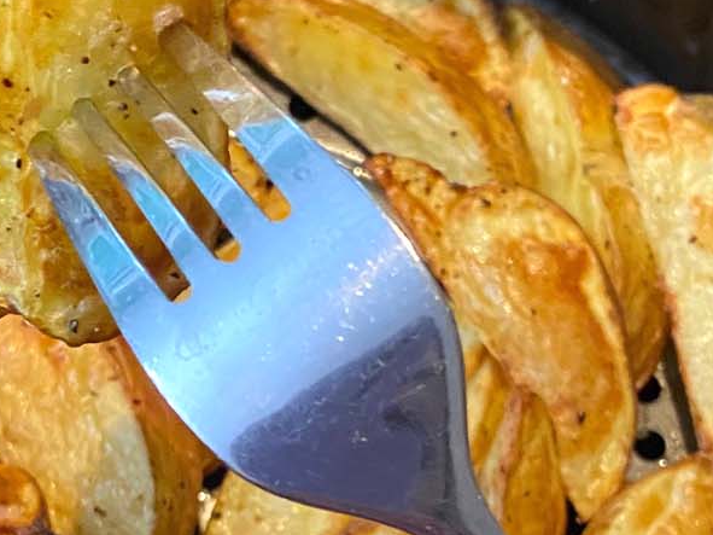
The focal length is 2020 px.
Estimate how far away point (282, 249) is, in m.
0.24
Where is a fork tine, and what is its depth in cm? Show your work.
Position in the image: (100, 246)
Edges: (35, 140), (152, 330)
Span in pixels = √((152 − 35)² + (330 − 140)²) = 223 px
Physical span ≈ 2.7 cm
Depth = focal length × physical span ÷ span in pixels = 2020 × 2.7 ÷ 223 = 24.5 cm
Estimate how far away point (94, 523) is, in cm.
30.6
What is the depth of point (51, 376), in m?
0.31
